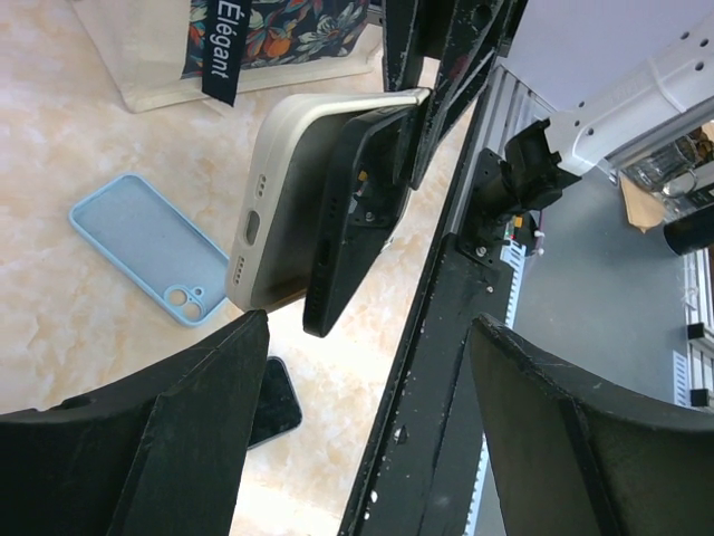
For a two-finger grasp, how wide is the light blue case in inches? Reply in plain English.
Answer:
roughly 3.1 in
Measure longest side of the light blue case. Use inches. Reply in plain English.
Answer:
Estimated 6.0 in.
Between the phone at pixel (279,413) and the light blue case at pixel (127,220), what's the distance in inches? Reply in plain English.
Answer:
Estimated: 8.9 in.
